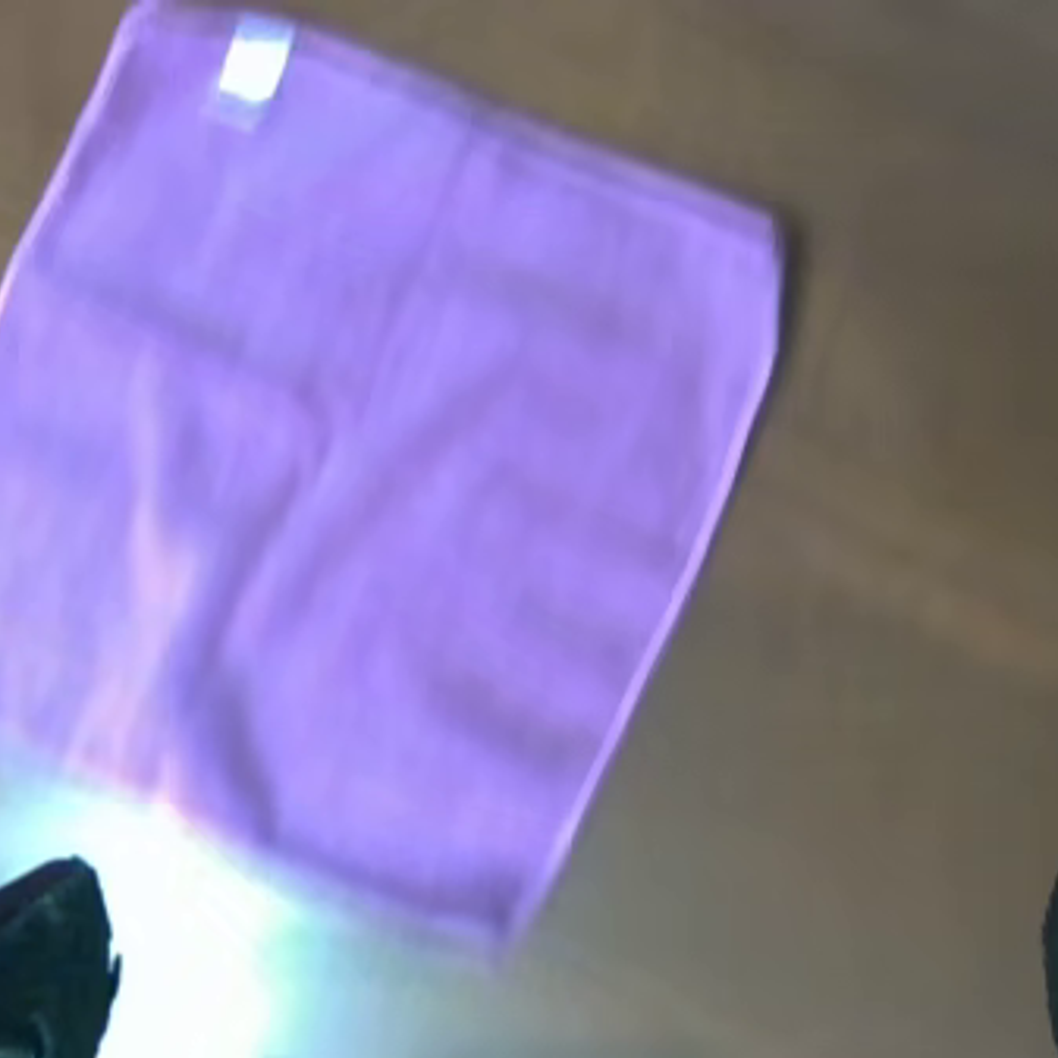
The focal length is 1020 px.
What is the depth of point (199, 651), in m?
0.40
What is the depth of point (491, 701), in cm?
39.3
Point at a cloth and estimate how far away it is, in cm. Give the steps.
Pixel: (280, 569)
Opposite edges: (179, 814), (473, 97)
Size in pixels = sqrt((473 - 179)**2 + (814 - 97)**2) = 775 px
Actual size ~ 30.6 cm
Depth = focal length * actual size / size in pixels = 1020 * 30.6 / 775 = 40.3 cm
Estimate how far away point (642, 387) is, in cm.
40.1
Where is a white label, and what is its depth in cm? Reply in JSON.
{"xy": [262, 45], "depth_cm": 41.0}
